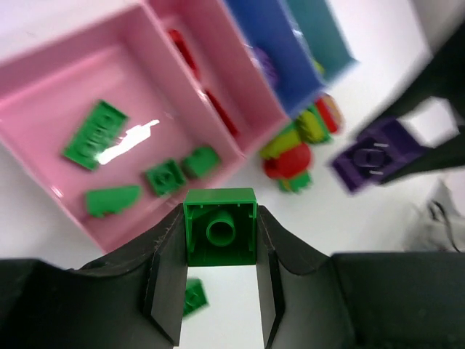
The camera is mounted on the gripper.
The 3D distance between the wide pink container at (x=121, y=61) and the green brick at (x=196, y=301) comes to 0.266 metres.
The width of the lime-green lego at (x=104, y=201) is 0.024 metres.
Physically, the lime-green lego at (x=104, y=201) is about 0.046 metres in length.
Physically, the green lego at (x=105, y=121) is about 0.064 metres in length.
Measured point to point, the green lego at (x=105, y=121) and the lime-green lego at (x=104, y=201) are 0.080 metres apart.
